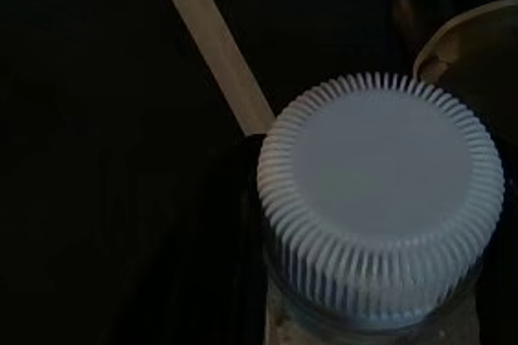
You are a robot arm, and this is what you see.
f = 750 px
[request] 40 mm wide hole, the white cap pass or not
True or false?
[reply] True
